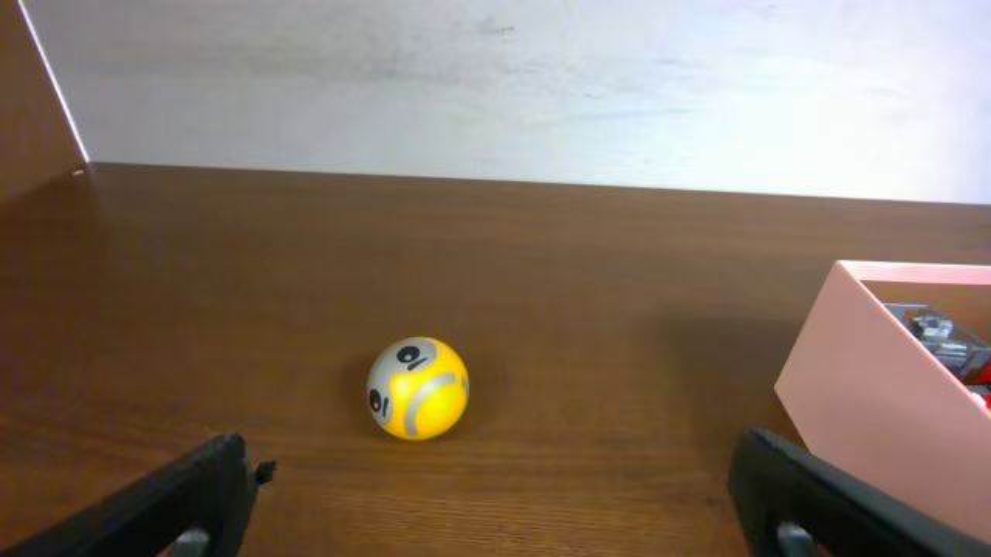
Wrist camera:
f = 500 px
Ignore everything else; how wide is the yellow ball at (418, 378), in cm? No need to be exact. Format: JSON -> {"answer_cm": 6}
